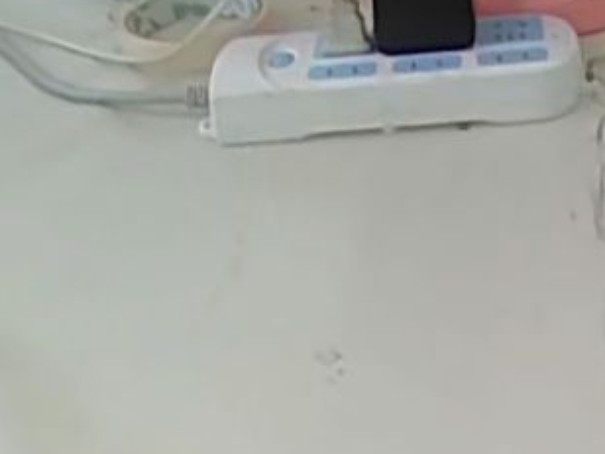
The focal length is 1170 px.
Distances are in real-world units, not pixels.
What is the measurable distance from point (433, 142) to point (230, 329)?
0.517 ft

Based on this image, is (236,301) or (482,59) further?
(482,59)

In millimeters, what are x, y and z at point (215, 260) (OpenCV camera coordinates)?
(-37, 14, 505)

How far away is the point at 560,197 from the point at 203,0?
0.320 m

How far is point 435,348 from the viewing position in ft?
1.429

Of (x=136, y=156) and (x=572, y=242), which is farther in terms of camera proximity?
(x=136, y=156)

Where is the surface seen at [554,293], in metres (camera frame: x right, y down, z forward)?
(0.098, 0.026, 0.448)

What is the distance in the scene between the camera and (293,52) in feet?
1.996

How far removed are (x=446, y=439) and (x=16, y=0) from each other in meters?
0.496

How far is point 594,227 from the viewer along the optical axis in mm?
472

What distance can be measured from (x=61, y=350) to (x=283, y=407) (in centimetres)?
9.9

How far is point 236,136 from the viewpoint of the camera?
0.590 metres

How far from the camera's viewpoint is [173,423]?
41.9 cm

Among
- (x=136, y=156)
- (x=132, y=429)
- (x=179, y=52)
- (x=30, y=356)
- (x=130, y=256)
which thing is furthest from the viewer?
(x=179, y=52)

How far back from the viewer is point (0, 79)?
0.696 meters

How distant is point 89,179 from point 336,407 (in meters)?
0.234

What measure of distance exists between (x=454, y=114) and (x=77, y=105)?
21.0 centimetres

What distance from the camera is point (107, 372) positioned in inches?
17.49

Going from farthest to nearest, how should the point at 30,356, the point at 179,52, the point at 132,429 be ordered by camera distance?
1. the point at 179,52
2. the point at 30,356
3. the point at 132,429

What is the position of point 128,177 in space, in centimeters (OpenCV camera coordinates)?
(-8.5, -2.4, 58.7)

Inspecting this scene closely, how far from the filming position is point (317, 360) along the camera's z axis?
0.435 meters

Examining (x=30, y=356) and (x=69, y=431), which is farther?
(x=30, y=356)

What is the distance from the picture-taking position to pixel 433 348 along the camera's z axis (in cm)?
43.5
